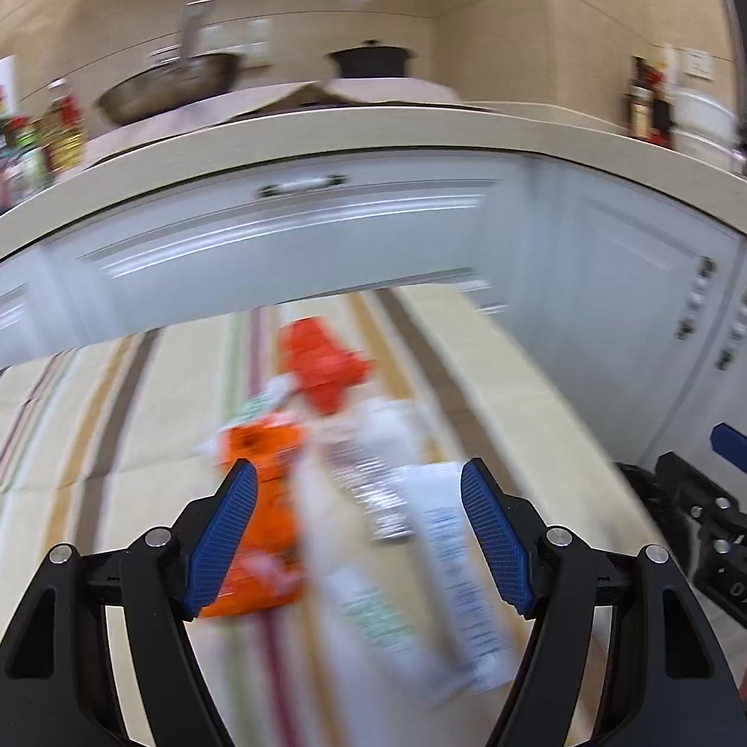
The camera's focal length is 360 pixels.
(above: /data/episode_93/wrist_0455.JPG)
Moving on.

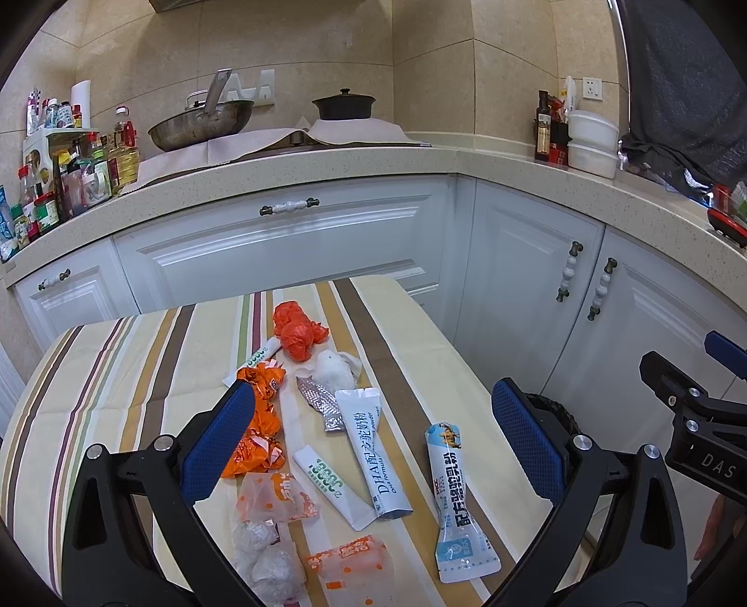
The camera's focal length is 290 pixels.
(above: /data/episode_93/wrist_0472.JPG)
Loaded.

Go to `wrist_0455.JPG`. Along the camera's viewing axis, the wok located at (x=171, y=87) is 40.9 centimetres out.
